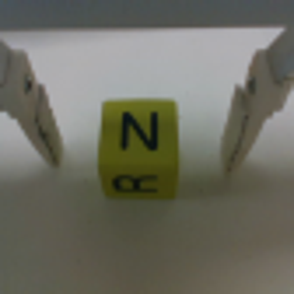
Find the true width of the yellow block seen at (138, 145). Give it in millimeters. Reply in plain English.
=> Width-wise, the yellow block seen at (138, 145) comes in at 32 millimeters.
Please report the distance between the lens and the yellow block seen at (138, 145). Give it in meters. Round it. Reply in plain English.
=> The yellow block seen at (138, 145) appears at a camera distance of 0.15 meters.
